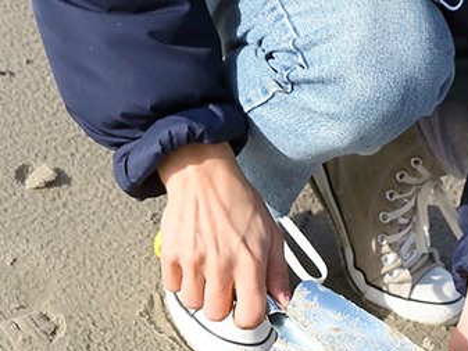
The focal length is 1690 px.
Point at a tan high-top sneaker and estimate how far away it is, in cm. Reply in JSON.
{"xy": [392, 228], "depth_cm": 142.5}
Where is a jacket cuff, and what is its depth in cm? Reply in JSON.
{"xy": [172, 139], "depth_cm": 108.7}
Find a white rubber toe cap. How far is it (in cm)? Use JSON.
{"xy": [221, 336], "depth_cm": 131.9}
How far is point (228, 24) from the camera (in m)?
1.235
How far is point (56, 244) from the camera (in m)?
1.405
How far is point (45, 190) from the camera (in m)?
1.457
